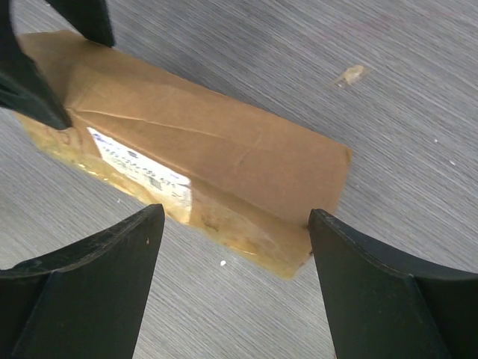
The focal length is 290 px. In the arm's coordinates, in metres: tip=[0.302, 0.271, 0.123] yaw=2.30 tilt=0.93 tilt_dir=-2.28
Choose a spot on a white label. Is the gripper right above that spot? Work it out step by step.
White label: at (145, 171)
Where the gripper would land: (238, 212)
Gap right in the image ≈ -0.061 m
Gap up in the image ≈ 0.023 m
Image right, in the arm's axes = (cos(yaw), sin(yaw)) = (cos(2.30), sin(2.30)) = (-0.666, 0.746)
Image up, in the arm's axes = (-sin(yaw), cos(yaw)) = (-0.746, -0.666)
Move = gap right * image right + gap up * image up = -0.061 * (-0.666, 0.746) + 0.023 * (-0.746, -0.666) = (0.023, -0.061) m
Goal = tip + move = (0.302, 0.271) + (0.023, -0.061) = (0.325, 0.210) m
Distance to move = sqrt(0.023^2 + (-0.061)^2) = 0.065 m
Lined up (within 0.02 m)? 0.065 >= 0.02, so no
